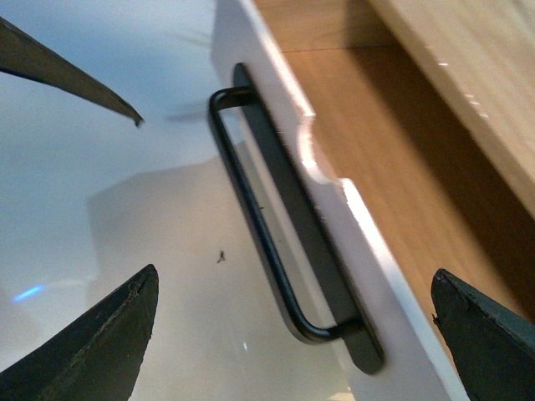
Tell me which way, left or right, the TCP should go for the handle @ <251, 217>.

Left.

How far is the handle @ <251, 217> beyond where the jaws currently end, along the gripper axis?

Around 6.9 centimeters.

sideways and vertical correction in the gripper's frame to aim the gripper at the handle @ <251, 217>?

1.7 centimeters to the left; 2.2 centimeters down.

